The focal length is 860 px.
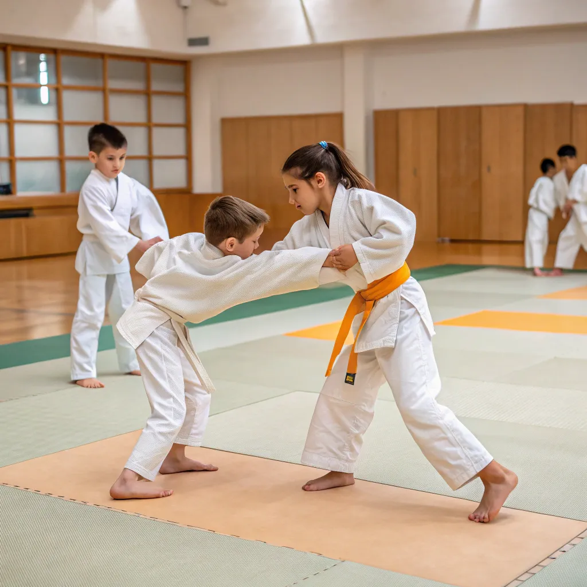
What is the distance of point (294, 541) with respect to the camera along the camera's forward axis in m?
2.46

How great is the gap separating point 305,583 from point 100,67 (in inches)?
530

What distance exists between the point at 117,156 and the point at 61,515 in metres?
2.50

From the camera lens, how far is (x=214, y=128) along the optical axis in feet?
52.9

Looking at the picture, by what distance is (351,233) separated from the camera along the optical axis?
2.73 metres

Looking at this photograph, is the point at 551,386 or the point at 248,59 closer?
the point at 551,386

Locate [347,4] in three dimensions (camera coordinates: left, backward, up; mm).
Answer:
(-855, -13602, 4565)

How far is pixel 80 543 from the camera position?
2.44 meters

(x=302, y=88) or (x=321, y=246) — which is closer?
(x=321, y=246)

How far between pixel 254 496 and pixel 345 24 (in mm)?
11978

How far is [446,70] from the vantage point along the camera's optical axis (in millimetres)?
13781

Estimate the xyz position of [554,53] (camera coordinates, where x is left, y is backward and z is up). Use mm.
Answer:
(-3912, -12938, 3610)

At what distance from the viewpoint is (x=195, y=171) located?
1628cm

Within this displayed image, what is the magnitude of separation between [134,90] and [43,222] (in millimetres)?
3633

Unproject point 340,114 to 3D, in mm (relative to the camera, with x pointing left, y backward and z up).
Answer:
(-814, -14828, 3073)

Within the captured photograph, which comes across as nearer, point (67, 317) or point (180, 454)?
point (180, 454)

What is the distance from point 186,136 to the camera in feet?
53.1

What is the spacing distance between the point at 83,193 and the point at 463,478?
2.93 metres

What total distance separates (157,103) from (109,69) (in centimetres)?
121

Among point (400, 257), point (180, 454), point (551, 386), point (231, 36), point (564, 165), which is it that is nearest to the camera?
point (400, 257)

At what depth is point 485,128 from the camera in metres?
13.6

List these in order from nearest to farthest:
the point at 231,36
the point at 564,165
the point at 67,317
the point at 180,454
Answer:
the point at 180,454 → the point at 67,317 → the point at 564,165 → the point at 231,36

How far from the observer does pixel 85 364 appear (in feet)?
15.4
